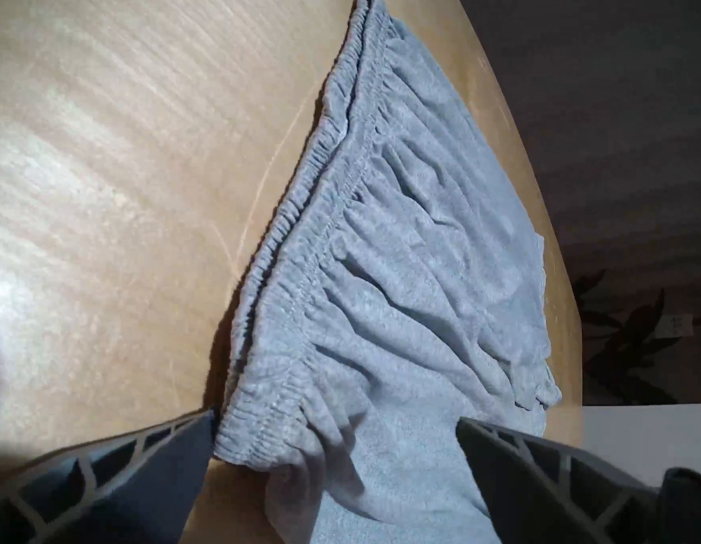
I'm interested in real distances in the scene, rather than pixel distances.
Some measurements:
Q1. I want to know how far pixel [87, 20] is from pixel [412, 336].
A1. 173 millimeters

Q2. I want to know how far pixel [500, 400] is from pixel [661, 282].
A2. 1604 millimeters

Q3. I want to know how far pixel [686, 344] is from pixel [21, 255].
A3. 1704 millimeters

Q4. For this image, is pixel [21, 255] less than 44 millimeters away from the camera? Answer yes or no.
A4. no

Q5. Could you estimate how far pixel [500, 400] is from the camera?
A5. 297 millimeters

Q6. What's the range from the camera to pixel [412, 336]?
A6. 189 millimeters

